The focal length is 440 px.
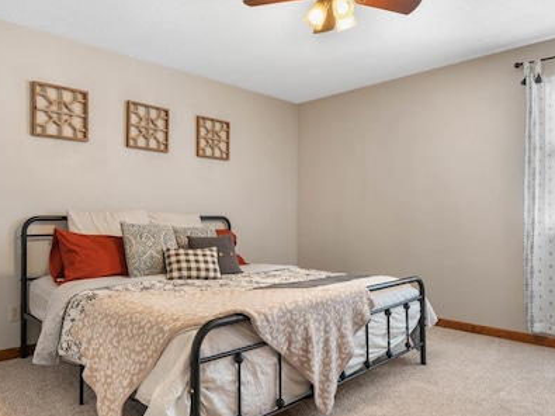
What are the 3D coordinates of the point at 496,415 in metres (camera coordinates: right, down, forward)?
(1.13, 1.08, 2.33)

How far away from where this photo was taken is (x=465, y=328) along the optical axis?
13.3 ft

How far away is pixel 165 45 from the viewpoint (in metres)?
3.64

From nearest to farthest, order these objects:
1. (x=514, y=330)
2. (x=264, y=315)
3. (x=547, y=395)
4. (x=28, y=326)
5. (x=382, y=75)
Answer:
(x=264, y=315) < (x=547, y=395) < (x=28, y=326) < (x=514, y=330) < (x=382, y=75)

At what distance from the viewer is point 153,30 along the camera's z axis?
3.35 m

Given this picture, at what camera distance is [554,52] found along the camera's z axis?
3.68 metres

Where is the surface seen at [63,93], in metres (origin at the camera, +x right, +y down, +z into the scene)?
(-1.69, -0.90, 3.42)

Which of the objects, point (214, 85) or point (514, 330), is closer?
point (514, 330)

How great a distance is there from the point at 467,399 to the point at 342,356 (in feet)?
2.68

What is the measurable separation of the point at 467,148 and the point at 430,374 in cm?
214

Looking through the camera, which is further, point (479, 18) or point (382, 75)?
point (382, 75)

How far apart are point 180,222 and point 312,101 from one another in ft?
7.92

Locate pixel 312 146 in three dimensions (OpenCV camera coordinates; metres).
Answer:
(0.41, -0.73, 5.35)

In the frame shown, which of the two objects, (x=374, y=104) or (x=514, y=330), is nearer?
(x=514, y=330)

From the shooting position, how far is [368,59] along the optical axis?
13.3ft

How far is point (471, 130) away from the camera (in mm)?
4092

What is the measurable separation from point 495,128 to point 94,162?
3.43m

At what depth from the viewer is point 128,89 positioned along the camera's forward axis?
3852mm

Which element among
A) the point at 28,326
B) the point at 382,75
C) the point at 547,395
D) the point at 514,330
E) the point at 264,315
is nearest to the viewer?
the point at 264,315

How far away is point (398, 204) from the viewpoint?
454 cm

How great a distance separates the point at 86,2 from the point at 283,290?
2.29m

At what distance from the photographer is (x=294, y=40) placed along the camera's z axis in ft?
11.8

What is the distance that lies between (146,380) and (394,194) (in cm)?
339
